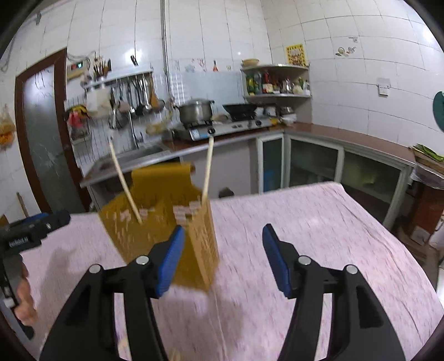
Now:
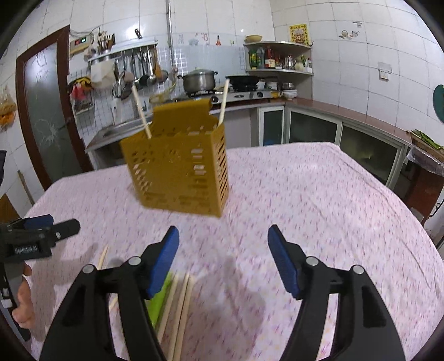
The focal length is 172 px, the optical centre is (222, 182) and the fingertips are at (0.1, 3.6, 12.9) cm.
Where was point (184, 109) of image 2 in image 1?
[164, 178]
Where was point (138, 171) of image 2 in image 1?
[121, 238]
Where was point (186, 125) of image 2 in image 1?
[169, 195]
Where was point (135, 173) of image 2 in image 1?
[118, 239]
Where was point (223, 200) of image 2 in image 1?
[212, 275]
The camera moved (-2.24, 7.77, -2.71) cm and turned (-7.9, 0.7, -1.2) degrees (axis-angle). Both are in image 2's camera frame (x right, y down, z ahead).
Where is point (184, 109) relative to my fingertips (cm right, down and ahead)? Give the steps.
Same point in image 1: (164, 178)
Lens distortion: too large to triangulate
Estimated depth ≈ 25.7 cm
Right of the camera ≈ -6.3 cm
Down from the camera ≈ -11.8 cm
Offset = (right, down, depth) - fingertips = (-6.3, -11.8, 25.7) - (0.1, 3.6, 12.9) = (-6.4, -15.4, 12.8) cm
Between the fingers? no
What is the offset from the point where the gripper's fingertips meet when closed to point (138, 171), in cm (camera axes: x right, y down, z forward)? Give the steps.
Same point in image 1: (121, 238)
Lens distortion: too large to triangulate
Estimated depth ≈ 25.0 cm
Right of the camera ≈ -13.5 cm
Down from the camera ≈ -1.8 cm
Offset = (right, down, depth) - fingertips = (-13.5, -1.8, 25.0) - (0.1, 3.6, 12.9) = (-13.6, -5.4, 12.1) cm
Between the fingers? no
